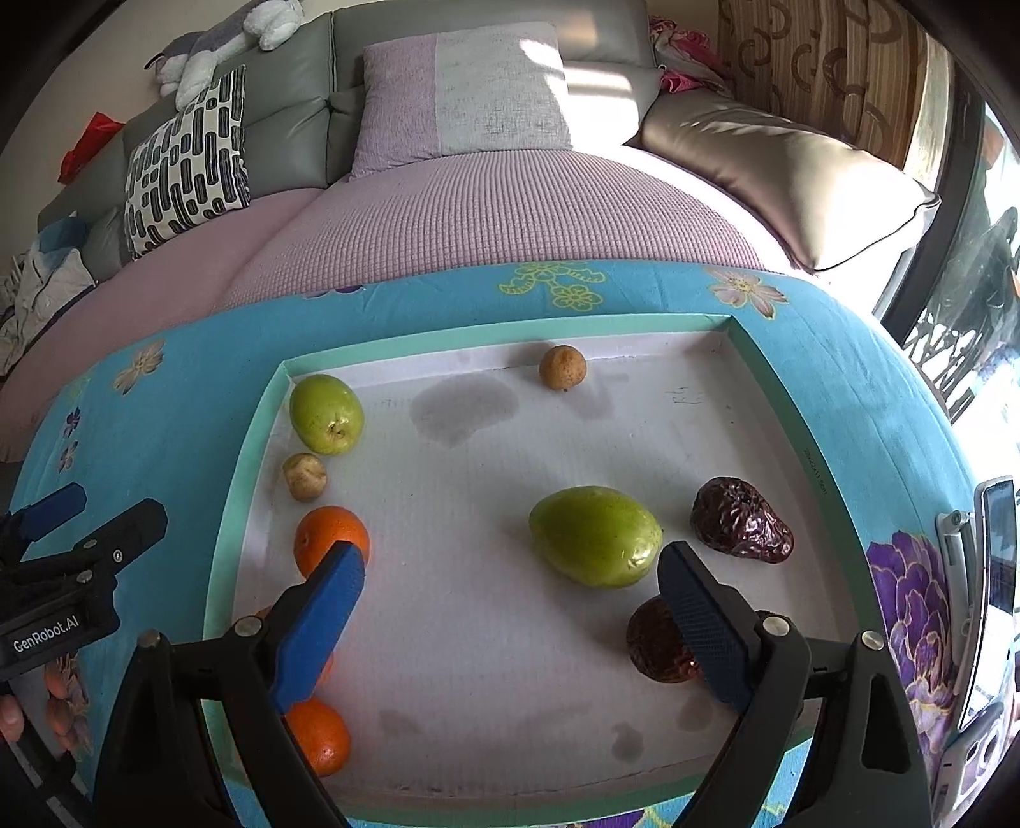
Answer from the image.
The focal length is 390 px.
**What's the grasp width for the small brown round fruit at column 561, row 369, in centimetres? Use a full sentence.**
The small brown round fruit at column 561, row 369 is roughly 2.7 cm across.

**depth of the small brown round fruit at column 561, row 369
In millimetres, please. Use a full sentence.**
The small brown round fruit at column 561, row 369 appears at a camera distance of 207 mm.

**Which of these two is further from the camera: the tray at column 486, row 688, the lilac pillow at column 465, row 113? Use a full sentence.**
Between the tray at column 486, row 688 and the lilac pillow at column 465, row 113, the one lying at greater depth is the lilac pillow.

